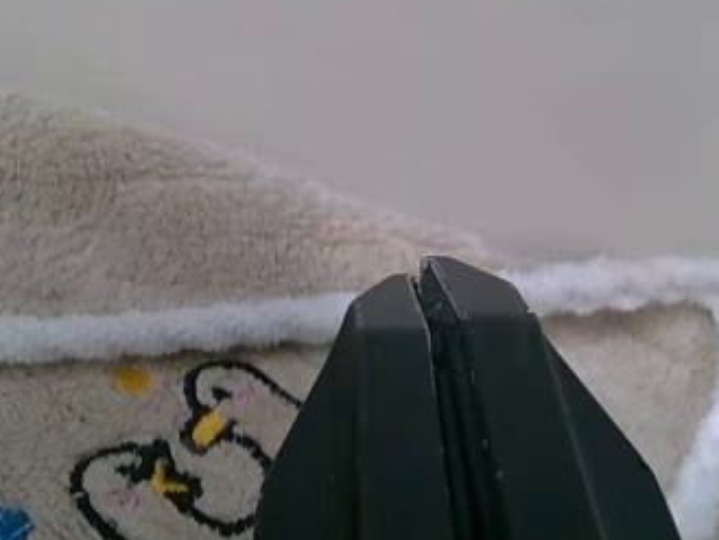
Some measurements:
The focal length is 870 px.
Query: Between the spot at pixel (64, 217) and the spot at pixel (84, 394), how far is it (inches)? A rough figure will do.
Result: 1 in
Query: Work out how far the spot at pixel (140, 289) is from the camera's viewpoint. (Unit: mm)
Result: 127 mm
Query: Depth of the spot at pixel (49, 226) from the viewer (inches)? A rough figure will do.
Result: 5 in
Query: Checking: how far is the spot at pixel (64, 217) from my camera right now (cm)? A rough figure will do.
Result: 13 cm
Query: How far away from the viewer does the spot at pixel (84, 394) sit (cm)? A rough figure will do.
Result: 12 cm
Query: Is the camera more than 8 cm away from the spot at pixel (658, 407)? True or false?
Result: true
